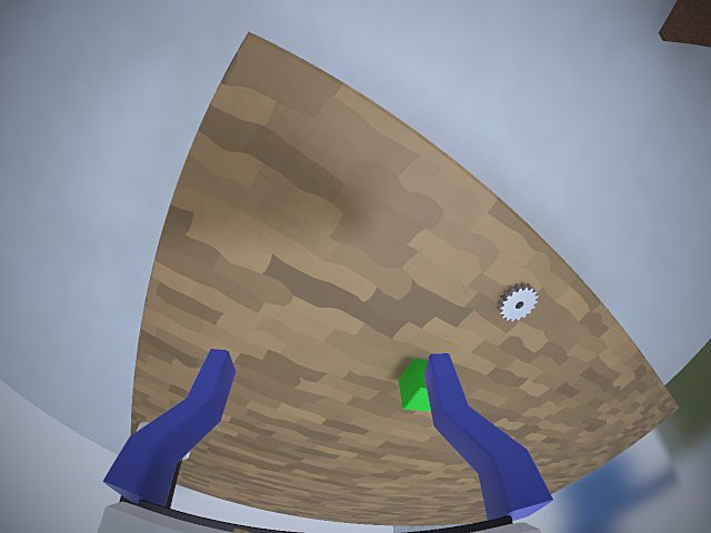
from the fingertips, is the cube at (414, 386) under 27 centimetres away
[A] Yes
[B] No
A
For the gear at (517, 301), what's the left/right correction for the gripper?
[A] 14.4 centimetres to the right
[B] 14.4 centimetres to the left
A
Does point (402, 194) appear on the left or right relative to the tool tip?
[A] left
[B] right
B
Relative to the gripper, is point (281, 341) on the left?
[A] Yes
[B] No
A
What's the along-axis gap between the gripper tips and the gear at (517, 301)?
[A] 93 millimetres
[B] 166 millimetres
A
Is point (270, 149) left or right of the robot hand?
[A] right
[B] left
B
